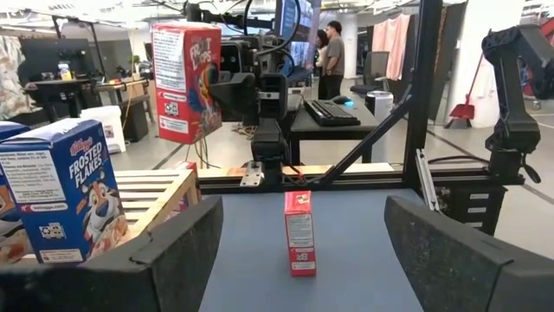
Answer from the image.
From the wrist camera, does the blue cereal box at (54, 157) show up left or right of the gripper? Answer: Left, no doubt.
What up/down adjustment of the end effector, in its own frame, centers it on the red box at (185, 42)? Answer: Go 3 inches up.
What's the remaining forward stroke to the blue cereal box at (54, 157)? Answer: 4 inches more.
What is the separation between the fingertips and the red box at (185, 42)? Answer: 9 inches from the fingertips.
